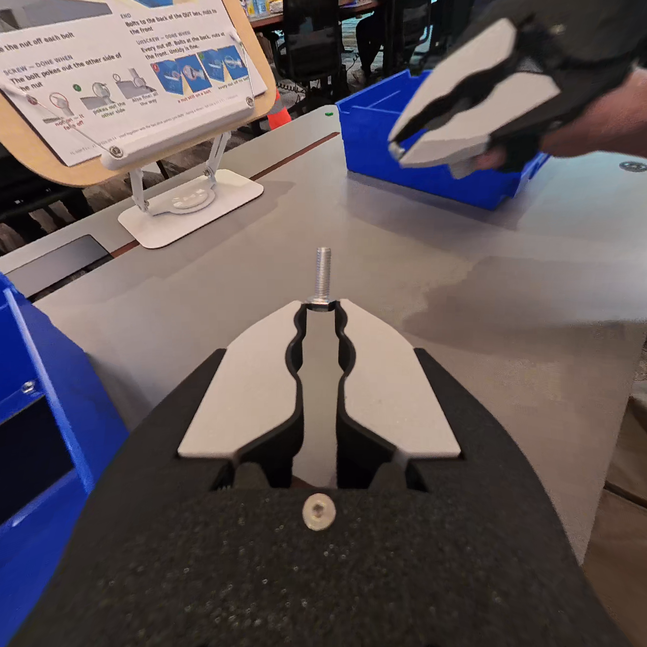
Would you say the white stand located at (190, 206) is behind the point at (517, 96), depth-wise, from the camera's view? yes
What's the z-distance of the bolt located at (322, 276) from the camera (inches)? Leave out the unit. 5.1
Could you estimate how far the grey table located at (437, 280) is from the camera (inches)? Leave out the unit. 12.4
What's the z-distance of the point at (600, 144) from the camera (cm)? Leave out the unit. 20.8
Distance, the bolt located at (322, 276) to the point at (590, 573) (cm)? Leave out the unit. 28.5
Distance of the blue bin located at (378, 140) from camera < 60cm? yes
